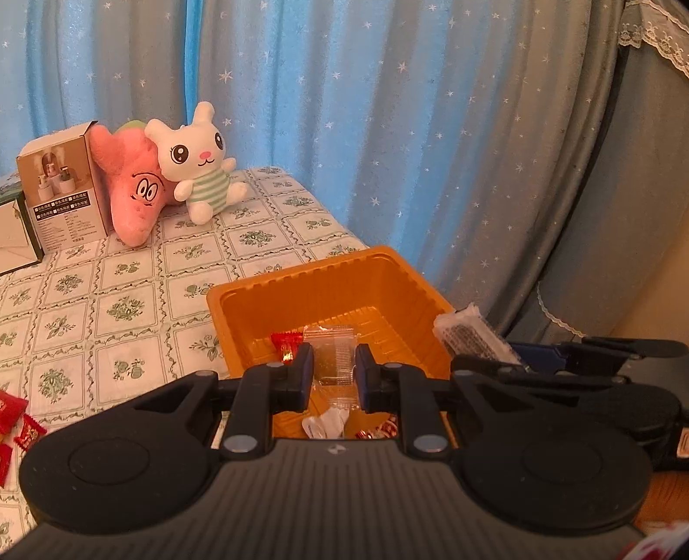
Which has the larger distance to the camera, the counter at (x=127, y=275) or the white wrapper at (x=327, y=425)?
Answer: The counter
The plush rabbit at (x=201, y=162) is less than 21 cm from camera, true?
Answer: No
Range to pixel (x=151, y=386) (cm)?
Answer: 27.1 cm
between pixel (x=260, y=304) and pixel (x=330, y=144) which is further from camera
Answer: Pixel (x=330, y=144)
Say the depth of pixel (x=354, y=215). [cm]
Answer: 92.5 cm
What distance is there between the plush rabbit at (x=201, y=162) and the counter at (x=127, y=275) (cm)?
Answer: 20.3 cm
